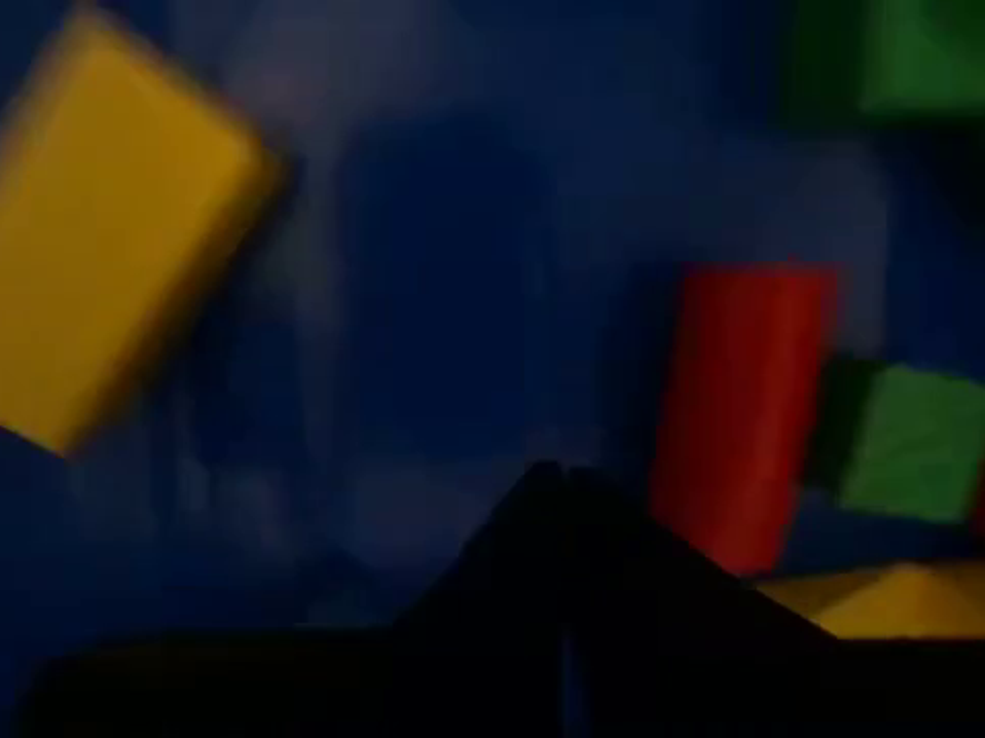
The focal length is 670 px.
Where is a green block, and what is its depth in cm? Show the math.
Pixel: (909, 420)
Edges: (890, 515), (919, 372)
Span in pixels = sqrt((919 - 890)^2 + (515 - 372)^2) = 146 px
Actual span: about 2.7 cm
Distance = focal length * actual span / span in pixels = 670 * 2.7 / 146 = 12.4 cm
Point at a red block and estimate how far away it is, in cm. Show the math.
Pixel: (759, 309)
Edges: (666, 401), (810, 426)
Span in pixels = sqrt((810 - 666)^2 + (426 - 401)^2) = 146 px
Actual span: about 2.5 cm
Distance = focal length * actual span / span in pixels = 670 * 2.5 / 146 = 11.5 cm
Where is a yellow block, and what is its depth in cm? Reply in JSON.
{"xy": [101, 214], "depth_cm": 9.5}
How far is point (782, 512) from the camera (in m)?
0.12
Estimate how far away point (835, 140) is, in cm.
14.0
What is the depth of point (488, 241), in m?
0.13
